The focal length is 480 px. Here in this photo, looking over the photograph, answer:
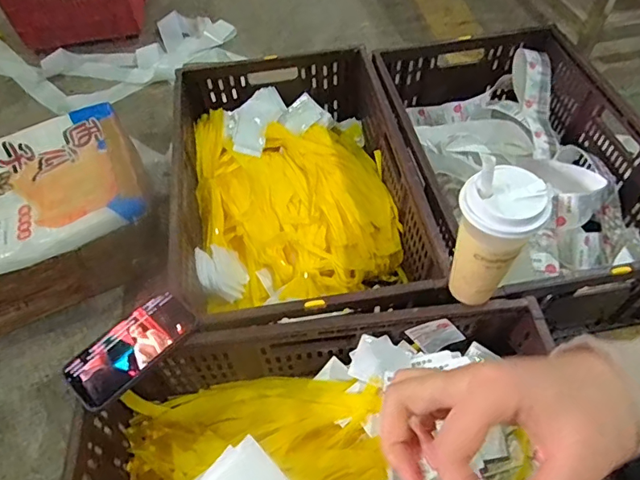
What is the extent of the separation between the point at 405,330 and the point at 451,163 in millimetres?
437

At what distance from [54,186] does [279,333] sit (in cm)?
52.5

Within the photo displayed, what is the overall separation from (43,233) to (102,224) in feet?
0.304

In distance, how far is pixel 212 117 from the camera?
103.6 centimetres

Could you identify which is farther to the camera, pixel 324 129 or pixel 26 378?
pixel 324 129

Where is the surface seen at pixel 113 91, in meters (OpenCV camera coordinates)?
(-0.559, -0.402, 1.282)

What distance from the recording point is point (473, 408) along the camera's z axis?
0.745 ft

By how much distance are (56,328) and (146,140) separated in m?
0.529

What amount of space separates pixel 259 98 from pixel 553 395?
920mm

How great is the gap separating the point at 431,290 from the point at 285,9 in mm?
1241

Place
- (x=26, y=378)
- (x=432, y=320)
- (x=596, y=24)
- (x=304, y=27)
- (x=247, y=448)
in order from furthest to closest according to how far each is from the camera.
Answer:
(x=304, y=27), (x=596, y=24), (x=26, y=378), (x=432, y=320), (x=247, y=448)

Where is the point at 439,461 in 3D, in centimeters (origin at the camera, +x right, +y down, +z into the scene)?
(5.5, 10.2, 22.3)

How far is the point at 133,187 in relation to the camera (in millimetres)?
834

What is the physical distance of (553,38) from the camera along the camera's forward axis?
101.8 centimetres

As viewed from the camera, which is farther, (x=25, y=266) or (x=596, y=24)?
(x=596, y=24)

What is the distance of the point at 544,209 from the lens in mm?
491

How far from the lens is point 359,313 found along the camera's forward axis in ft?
2.110

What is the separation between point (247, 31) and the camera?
1.485 metres

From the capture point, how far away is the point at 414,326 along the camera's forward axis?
2.100 ft

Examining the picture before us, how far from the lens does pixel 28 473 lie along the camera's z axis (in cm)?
73.1

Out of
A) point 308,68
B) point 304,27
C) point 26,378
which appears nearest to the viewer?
point 26,378

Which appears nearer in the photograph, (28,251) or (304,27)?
(28,251)

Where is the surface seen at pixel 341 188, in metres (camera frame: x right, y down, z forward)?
(0.042, -0.101, 0.933)
